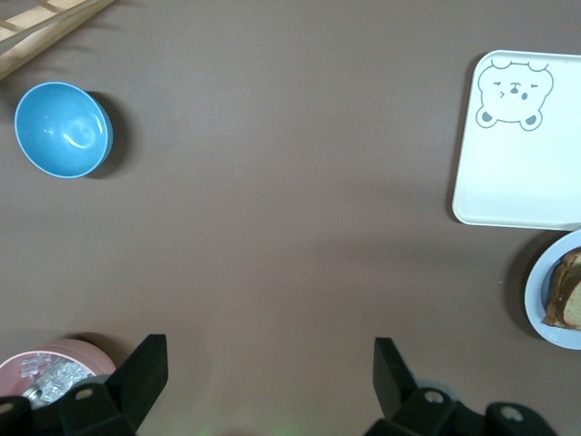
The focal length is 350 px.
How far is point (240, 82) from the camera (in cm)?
53.9
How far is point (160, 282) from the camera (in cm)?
60.9
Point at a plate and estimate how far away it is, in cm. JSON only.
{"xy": [537, 291], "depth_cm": 58.2}
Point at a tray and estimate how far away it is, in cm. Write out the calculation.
Position in the image: (519, 174)
Endpoints: (515, 226), (527, 52)
Size in the image = sqrt((527 - 515)**2 + (226 - 52)**2) = 174 px
True size ~ 27.0 cm
Depth = focal length * true size / size in the image = 350 * 27.0 / 174 = 54.3 cm
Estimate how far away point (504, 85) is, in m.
0.537
